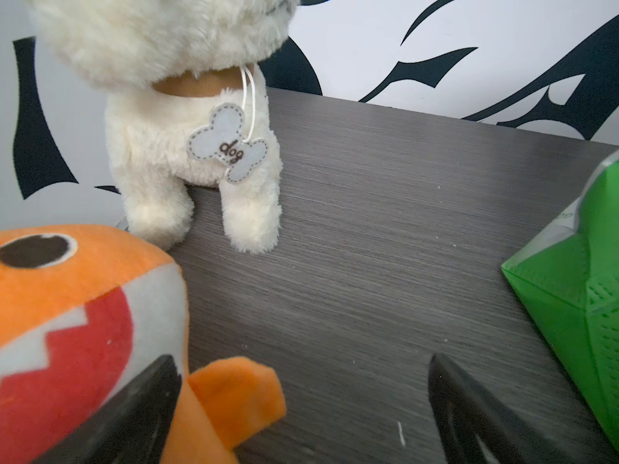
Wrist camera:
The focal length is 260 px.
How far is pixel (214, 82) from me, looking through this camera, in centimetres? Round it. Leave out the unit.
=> 14
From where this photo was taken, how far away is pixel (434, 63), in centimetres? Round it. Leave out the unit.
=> 35
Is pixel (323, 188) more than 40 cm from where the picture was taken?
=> no
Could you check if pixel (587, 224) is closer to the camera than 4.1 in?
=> no
